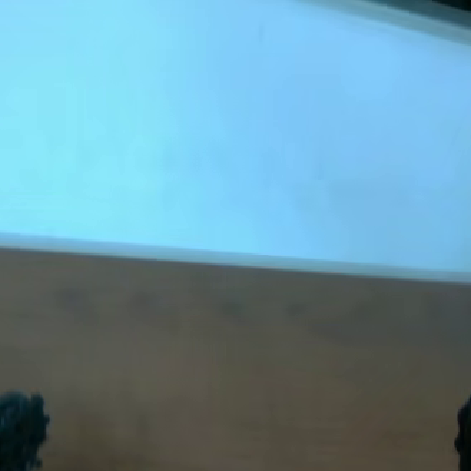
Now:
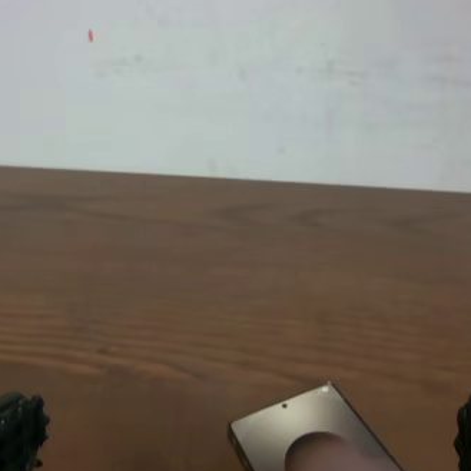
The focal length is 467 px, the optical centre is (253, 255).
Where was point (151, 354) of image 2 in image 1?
out of view
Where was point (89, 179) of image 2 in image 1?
out of view
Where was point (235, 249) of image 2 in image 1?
[66, 344]
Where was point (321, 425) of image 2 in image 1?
out of view
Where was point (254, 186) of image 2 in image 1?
[92, 260]
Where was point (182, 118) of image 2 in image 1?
[18, 192]
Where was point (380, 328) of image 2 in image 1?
[191, 430]
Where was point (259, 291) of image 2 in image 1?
[86, 395]
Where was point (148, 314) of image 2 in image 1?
out of view
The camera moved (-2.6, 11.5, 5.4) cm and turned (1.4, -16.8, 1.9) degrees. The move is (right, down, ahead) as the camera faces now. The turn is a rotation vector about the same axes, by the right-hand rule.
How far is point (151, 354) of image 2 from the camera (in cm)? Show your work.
In image 1: out of view, so can't triangulate
Estimated depth ≈ 33.6 cm
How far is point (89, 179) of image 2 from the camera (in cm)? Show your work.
In image 1: out of view, so can't triangulate
Estimated depth ≈ 59.0 cm
